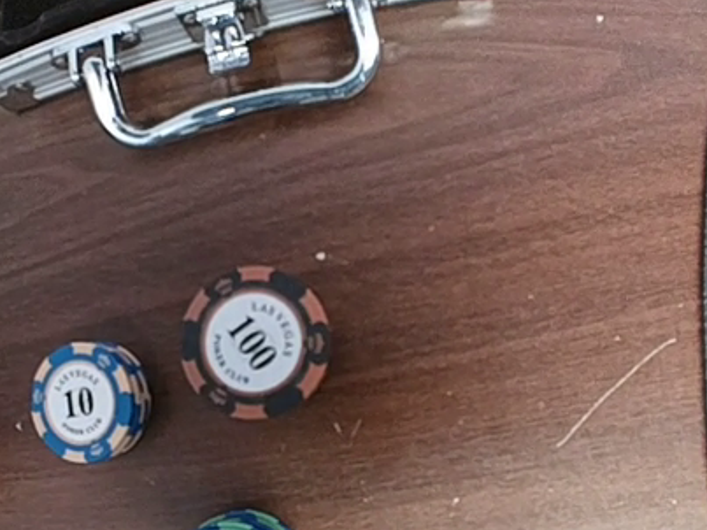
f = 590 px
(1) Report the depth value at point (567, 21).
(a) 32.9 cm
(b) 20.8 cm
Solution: (b) 20.8 cm
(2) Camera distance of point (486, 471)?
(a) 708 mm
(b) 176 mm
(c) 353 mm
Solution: (b) 176 mm
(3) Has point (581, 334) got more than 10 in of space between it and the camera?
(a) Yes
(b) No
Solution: (b) No
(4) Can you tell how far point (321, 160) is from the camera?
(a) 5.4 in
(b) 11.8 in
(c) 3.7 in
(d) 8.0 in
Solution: (d) 8.0 in
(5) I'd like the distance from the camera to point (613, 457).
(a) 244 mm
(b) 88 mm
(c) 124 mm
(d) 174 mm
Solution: (d) 174 mm
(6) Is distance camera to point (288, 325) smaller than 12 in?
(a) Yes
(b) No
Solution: (a) Yes
